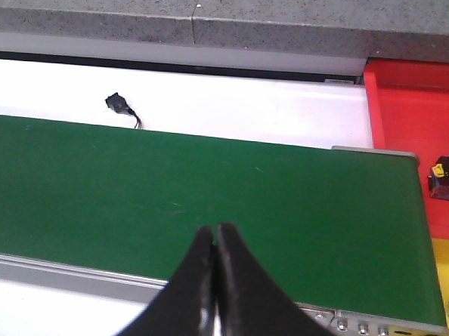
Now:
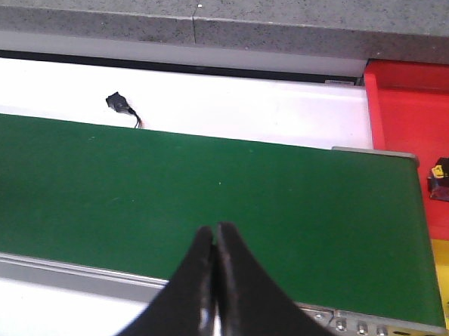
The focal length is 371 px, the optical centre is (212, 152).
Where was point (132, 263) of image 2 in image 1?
[132, 264]
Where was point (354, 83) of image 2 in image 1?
[354, 82]
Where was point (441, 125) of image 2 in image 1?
[441, 124]
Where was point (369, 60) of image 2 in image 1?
[368, 58]
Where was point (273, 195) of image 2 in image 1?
[273, 195]
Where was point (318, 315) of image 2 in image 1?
[319, 315]
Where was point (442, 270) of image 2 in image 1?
[443, 269]
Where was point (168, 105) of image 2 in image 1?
[167, 105]
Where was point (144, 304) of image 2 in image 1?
[144, 305]
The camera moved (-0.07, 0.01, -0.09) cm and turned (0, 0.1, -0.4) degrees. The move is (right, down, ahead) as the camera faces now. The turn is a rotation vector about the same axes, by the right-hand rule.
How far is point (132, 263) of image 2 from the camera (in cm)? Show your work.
Match in image 1: (132, 264)
Lens distortion: small
With the camera's turn undone = (132, 264) rotated by (0, -0.1, 0.4) degrees = (131, 263)
Disparity in x = 131 - 132 = -1 px, too small to triangulate
Depth ≈ 29.6 cm
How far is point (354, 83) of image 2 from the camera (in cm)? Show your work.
Match in image 1: (354, 82)
Lens distortion: small
With the camera's turn undone = (354, 82) rotated by (0, -0.1, 0.4) degrees = (354, 83)
Disparity in x = 354 - 354 = 0 px, too small to triangulate
Depth ≈ 51.4 cm
